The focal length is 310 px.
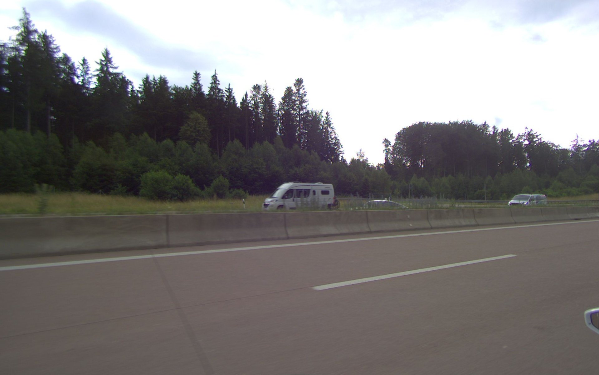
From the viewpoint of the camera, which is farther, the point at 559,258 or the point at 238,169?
the point at 238,169

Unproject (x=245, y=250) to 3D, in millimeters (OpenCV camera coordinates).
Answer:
(-1369, 1420, 7538)

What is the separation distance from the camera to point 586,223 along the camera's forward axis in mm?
15710

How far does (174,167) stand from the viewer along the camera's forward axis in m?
52.9

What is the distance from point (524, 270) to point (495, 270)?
0.58 metres

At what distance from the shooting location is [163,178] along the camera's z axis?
133 feet

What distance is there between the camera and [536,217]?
18302 millimetres

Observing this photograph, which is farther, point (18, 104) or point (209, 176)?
point (18, 104)

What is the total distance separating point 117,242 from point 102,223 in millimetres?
564

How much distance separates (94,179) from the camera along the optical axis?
48.0 m

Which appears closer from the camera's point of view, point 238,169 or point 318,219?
point 318,219

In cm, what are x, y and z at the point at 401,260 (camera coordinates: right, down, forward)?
(215, 147, 665)

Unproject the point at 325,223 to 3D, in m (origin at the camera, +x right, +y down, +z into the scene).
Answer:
(0.83, 1.11, 10.68)

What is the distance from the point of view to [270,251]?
738 cm

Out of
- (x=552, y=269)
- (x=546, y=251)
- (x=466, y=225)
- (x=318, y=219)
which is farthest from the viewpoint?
(x=466, y=225)

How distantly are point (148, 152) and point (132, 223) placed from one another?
56782mm

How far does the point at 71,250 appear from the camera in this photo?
692cm

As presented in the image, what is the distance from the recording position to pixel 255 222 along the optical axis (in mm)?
9354

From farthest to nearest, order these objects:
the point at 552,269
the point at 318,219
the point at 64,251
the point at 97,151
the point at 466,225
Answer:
the point at 97,151, the point at 466,225, the point at 318,219, the point at 64,251, the point at 552,269

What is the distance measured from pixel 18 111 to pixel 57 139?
55.5 ft

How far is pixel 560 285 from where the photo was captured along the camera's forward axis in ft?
16.6

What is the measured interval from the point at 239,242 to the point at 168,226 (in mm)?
1905

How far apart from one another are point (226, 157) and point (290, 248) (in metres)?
61.4
